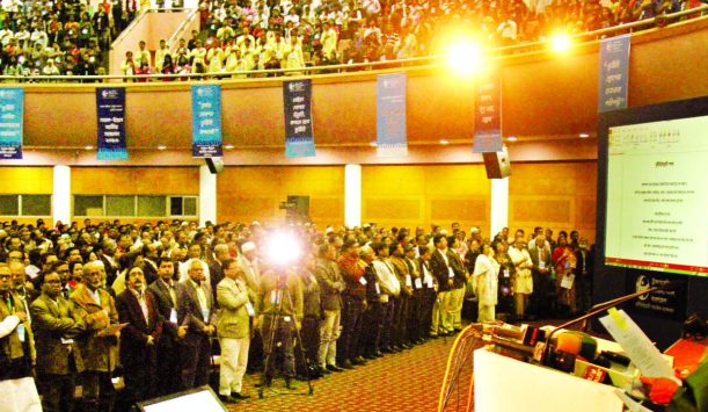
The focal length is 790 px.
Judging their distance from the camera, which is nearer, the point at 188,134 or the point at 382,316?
the point at 382,316

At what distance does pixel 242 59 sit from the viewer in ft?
63.6

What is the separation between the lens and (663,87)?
12.4 metres

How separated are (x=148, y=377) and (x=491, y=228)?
11.9 meters

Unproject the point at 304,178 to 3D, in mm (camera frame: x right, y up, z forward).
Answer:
(-1474, 819, 23436)

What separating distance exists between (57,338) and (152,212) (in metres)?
17.8

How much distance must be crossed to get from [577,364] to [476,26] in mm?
15455

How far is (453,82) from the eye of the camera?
1617 cm

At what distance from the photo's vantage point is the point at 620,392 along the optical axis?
163cm

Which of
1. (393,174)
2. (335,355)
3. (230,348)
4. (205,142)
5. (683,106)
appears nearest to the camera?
(683,106)

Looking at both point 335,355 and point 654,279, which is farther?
point 335,355

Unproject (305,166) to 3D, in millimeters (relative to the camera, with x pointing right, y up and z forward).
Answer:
(-1374, 1109, 22383)

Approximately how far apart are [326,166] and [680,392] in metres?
20.9

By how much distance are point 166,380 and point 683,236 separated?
5282 millimetres

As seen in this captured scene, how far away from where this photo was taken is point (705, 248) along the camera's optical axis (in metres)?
4.59

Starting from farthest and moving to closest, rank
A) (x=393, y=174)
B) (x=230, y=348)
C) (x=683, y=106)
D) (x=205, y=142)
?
(x=393, y=174) > (x=205, y=142) > (x=230, y=348) > (x=683, y=106)

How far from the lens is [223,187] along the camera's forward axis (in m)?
24.1

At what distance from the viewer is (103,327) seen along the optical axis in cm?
701

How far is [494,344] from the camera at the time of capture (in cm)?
226

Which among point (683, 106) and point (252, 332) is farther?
point (252, 332)

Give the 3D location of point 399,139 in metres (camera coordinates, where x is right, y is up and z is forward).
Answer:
(0.89, 1.29, 15.53)

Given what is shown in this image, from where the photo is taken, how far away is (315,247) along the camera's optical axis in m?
10.8

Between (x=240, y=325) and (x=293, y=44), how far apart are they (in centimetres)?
1228
